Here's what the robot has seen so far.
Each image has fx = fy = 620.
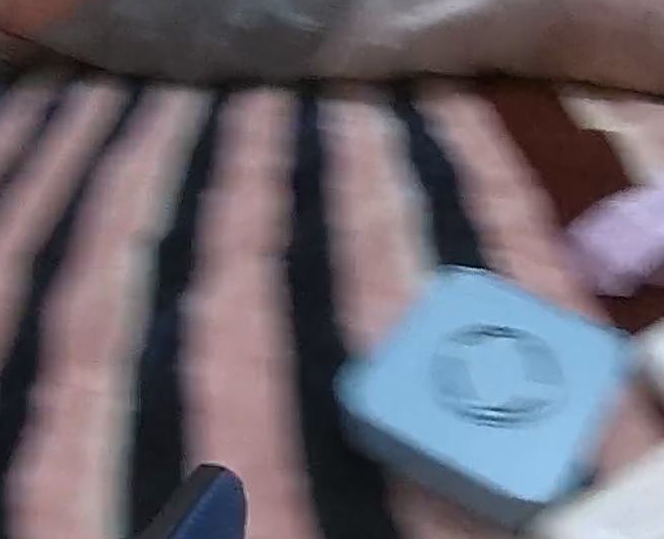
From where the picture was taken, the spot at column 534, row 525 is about 179 millimetres away.
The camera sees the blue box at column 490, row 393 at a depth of 193 millimetres.
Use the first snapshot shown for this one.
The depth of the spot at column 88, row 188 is 340 millimetres.
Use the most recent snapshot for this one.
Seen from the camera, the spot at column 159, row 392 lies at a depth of 231 millimetres.
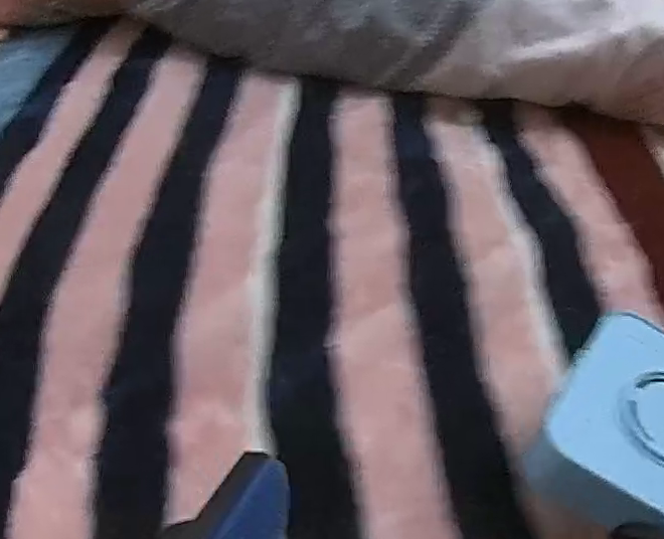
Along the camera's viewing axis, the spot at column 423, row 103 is 431 millimetres out.
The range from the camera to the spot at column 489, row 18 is 381 millimetres.
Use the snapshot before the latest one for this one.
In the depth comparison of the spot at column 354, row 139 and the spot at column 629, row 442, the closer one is the spot at column 629, row 442.
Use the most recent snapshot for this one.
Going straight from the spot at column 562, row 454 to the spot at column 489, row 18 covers 303 millimetres.
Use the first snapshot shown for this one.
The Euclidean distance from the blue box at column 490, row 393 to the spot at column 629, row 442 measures 61 millimetres.
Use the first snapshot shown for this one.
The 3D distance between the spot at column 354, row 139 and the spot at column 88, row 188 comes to 164 millimetres.
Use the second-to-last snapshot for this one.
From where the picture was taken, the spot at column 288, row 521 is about 190 millimetres away.
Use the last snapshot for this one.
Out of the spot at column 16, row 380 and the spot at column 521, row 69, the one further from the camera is the spot at column 521, row 69.
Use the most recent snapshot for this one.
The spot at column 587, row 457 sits 185 millimetres from the camera.
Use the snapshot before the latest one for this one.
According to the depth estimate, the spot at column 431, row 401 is 193 millimetres from the camera.
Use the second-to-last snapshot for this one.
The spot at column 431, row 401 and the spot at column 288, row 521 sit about 62 millimetres from each other.
